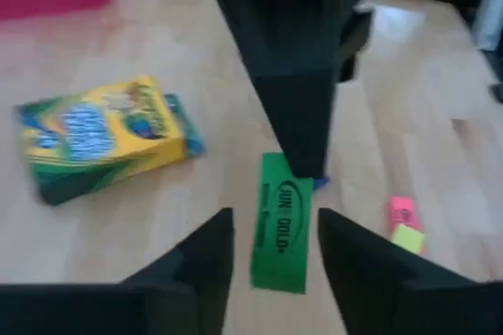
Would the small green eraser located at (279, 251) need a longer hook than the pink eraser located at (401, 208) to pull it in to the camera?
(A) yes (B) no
(B)
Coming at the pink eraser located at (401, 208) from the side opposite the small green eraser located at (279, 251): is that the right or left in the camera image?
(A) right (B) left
(A)
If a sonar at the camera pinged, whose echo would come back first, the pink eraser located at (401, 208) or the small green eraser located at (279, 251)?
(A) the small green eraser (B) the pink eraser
(A)
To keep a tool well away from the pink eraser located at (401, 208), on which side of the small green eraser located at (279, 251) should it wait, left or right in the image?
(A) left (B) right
(A)
